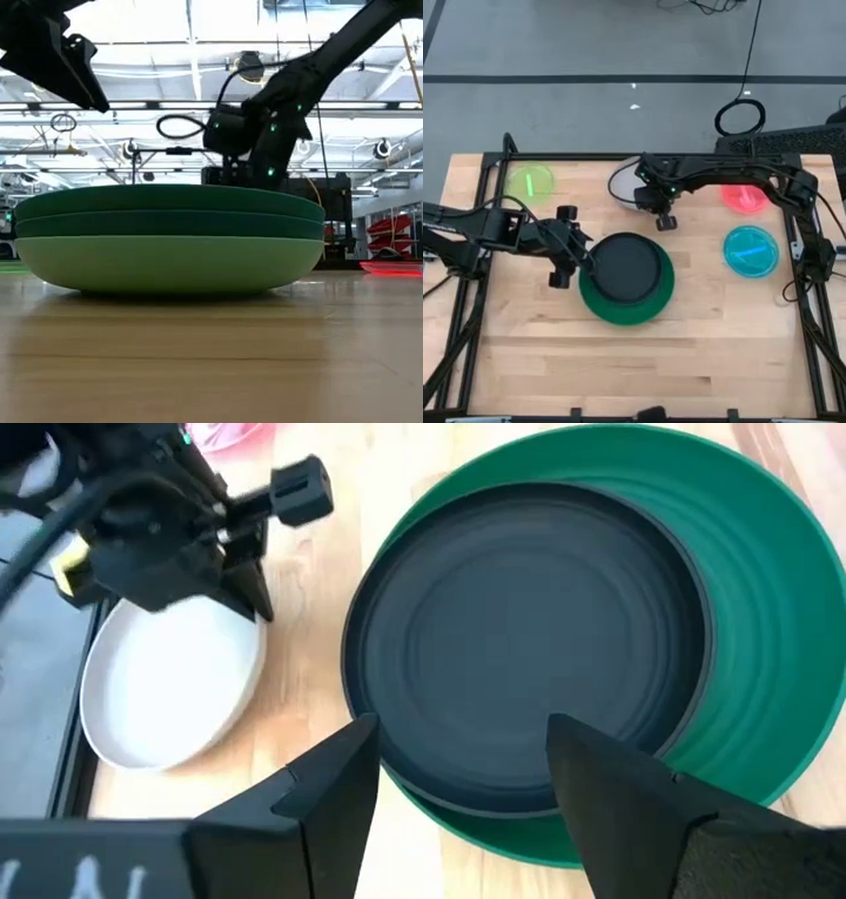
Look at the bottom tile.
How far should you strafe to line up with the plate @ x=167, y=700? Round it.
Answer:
9 in to the left.
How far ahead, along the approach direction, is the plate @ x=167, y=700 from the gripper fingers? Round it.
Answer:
9 in.
